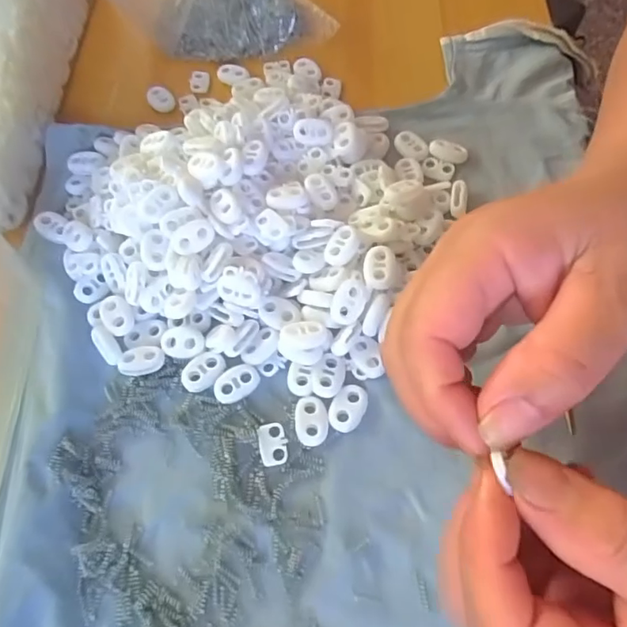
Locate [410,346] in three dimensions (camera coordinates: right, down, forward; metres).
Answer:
(0.029, 0.010, 0.158)

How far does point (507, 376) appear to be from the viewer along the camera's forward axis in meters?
0.152

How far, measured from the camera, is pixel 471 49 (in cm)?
32.4

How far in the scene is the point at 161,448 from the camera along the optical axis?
23.9cm

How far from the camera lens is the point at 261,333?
255 millimetres

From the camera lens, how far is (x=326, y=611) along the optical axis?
210 millimetres

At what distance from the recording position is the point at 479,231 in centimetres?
15.8

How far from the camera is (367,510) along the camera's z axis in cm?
22.3

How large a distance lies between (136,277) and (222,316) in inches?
2.02

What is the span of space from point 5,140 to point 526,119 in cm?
30.0

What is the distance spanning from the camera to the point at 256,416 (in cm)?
24.1

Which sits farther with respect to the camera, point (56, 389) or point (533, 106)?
point (533, 106)

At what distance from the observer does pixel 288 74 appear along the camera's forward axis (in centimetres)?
32.8

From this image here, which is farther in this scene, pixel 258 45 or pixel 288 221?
pixel 258 45

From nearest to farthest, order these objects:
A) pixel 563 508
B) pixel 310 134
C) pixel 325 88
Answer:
pixel 563 508, pixel 310 134, pixel 325 88

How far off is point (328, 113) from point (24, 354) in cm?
21.6

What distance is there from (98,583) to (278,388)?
0.109 meters

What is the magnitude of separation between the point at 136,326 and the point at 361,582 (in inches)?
6.14

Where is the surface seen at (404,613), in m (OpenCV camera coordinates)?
(0.035, 0.117, 0.210)

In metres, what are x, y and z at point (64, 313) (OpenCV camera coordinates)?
(-0.129, 0.000, 0.261)

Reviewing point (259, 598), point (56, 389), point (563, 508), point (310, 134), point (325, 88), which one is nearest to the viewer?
point (563, 508)

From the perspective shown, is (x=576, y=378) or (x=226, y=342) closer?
(x=576, y=378)

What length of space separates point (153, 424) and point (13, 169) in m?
0.169
